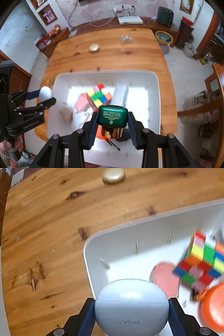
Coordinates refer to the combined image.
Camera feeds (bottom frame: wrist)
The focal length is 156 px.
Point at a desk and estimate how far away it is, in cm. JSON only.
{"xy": [49, 224], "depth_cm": 29.4}
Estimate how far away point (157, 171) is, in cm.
31.5
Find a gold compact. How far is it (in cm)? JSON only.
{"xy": [113, 175], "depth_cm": 29.8}
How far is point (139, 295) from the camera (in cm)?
9.8
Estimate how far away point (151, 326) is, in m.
0.096
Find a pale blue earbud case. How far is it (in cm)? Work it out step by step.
Position in the image: (131, 312)
Opposite edges: (94, 309), (169, 309)
Apparent size = 169 - 94 = 75 px
Physical size: about 4.9 cm
Depth = focal length * physical size / apparent size = 156 * 4.9 / 75 = 10.2 cm
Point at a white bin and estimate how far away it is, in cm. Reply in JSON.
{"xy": [105, 249], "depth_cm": 21.0}
